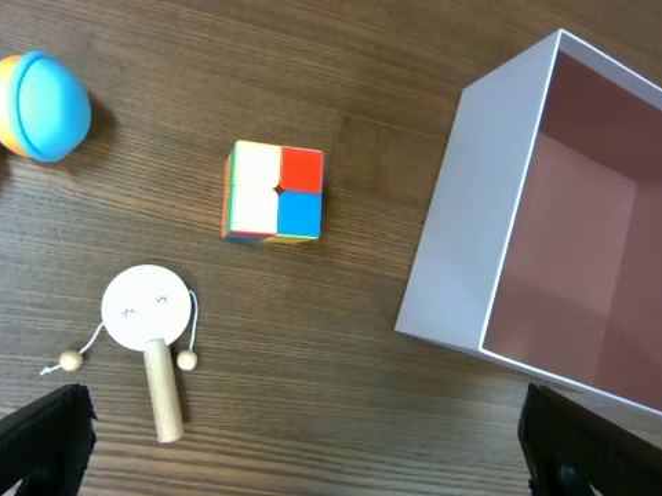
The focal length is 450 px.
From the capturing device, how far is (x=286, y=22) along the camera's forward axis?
12.00 inches

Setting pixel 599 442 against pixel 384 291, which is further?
pixel 384 291

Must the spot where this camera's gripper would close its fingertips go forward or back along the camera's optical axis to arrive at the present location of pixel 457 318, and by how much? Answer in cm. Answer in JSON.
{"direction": "forward", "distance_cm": 16.1}

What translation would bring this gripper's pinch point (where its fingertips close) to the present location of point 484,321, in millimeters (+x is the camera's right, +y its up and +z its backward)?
(84, -4, -139)

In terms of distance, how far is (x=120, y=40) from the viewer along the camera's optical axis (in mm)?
268

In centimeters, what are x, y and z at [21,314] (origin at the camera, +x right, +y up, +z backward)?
(-17.5, -3.8, -24.2)

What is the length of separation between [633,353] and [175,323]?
0.341m

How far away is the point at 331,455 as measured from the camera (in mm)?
298

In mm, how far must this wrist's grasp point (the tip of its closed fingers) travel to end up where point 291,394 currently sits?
207

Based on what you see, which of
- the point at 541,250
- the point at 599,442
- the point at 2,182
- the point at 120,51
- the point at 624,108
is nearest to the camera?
the point at 599,442

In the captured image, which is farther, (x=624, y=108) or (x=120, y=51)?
(x=624, y=108)

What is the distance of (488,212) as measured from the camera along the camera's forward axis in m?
0.261

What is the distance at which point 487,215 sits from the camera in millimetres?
262

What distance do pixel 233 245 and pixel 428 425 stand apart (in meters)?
0.188

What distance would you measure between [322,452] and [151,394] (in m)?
0.118

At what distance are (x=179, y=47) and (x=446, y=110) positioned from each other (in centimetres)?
19.5

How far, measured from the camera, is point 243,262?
286 millimetres

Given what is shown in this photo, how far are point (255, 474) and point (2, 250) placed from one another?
202 millimetres

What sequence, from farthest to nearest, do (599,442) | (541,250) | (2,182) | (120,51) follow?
(541,250) → (120,51) → (2,182) → (599,442)

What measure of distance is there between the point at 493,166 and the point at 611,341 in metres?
0.208

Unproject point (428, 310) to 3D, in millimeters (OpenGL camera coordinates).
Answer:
(61, -40, -288)

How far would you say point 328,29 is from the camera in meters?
0.315

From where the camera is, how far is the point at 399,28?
334mm

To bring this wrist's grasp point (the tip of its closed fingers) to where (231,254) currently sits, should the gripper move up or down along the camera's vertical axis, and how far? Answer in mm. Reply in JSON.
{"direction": "up", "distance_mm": 30}

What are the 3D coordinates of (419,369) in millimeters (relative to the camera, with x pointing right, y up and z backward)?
(63, -87, -323)

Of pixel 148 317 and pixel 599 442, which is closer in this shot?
pixel 599 442

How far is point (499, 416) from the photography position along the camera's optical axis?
343 millimetres
